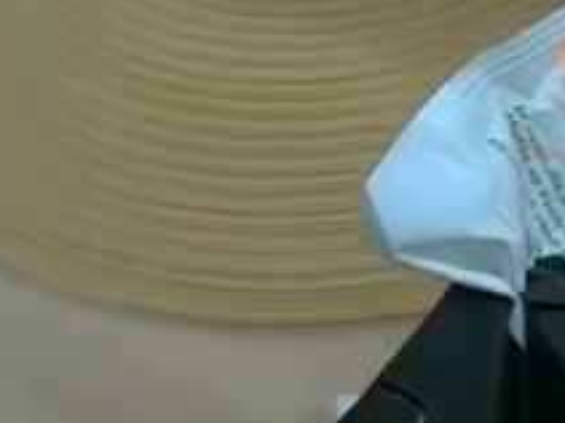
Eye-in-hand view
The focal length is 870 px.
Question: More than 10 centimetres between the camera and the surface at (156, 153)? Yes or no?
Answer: Yes.

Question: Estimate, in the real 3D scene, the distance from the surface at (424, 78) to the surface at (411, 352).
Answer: Around 15.8 centimetres.

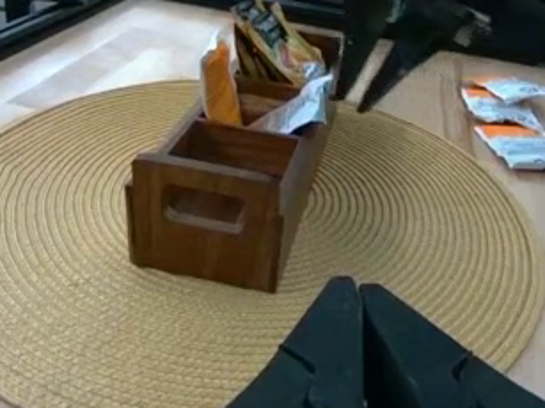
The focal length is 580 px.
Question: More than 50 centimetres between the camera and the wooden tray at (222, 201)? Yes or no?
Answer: No.

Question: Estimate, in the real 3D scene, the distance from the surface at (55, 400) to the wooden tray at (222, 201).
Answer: Around 11.3 centimetres.

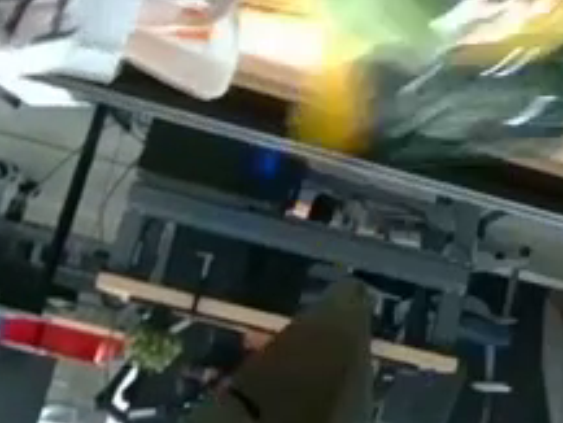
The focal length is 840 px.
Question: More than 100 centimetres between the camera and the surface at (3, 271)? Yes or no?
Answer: Yes.

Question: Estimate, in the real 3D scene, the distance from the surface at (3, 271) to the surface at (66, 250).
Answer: Around 22.3 centimetres.

